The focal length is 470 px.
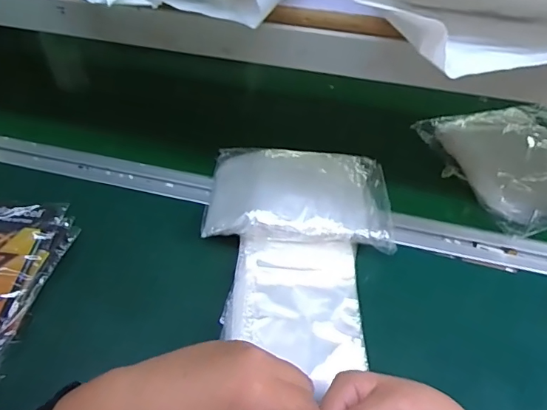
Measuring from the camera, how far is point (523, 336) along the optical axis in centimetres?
46.2

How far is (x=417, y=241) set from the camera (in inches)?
20.47

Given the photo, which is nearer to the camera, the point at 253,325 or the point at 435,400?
the point at 435,400

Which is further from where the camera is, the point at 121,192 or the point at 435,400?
the point at 121,192

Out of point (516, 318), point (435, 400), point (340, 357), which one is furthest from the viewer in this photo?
point (516, 318)

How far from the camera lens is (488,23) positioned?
43.1cm

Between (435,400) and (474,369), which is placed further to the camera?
(474,369)

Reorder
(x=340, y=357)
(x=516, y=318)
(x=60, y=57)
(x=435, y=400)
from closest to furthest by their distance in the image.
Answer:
1. (x=435, y=400)
2. (x=340, y=357)
3. (x=516, y=318)
4. (x=60, y=57)

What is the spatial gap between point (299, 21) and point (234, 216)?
201 millimetres

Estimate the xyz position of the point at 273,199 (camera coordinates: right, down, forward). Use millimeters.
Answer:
(-1, -6, 487)

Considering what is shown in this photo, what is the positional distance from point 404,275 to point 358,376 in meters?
0.180

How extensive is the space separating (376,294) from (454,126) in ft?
0.815

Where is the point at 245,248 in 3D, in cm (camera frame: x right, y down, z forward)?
(-2.9, 4.5, 48.0)

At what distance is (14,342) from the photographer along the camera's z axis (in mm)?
413

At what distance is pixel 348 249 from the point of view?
48.6 centimetres

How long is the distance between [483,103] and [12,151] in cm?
65.2

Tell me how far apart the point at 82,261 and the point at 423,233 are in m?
0.372

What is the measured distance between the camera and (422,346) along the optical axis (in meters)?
0.447

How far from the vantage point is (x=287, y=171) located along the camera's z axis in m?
0.512

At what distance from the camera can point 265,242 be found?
19.07 inches

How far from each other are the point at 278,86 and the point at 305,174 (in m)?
0.475

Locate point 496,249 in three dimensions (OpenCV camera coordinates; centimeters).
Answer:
(24.3, 4.8, 53.2)

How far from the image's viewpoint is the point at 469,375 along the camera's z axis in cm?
43.5
